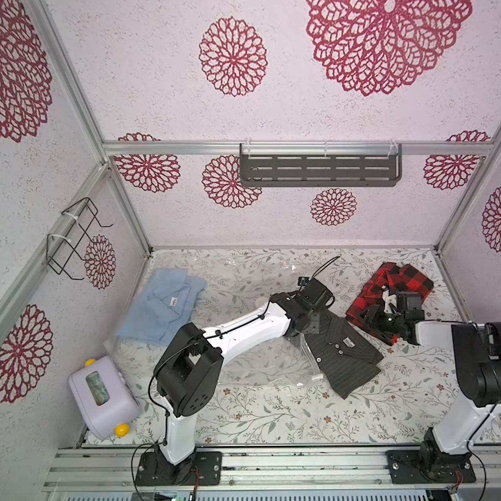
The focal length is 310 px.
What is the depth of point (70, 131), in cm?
84.1
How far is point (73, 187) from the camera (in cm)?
84.7
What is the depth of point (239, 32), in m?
0.74
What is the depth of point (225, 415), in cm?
83.5
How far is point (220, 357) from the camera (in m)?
0.48
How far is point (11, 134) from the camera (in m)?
0.65
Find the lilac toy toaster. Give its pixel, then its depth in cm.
(105, 403), 76.5 cm
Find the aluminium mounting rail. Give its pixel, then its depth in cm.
(270, 471), 76.6 cm
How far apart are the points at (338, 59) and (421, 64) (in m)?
0.21
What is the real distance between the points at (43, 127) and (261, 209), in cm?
65.2
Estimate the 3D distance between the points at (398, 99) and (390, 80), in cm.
5.6
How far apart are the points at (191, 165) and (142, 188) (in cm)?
20.2
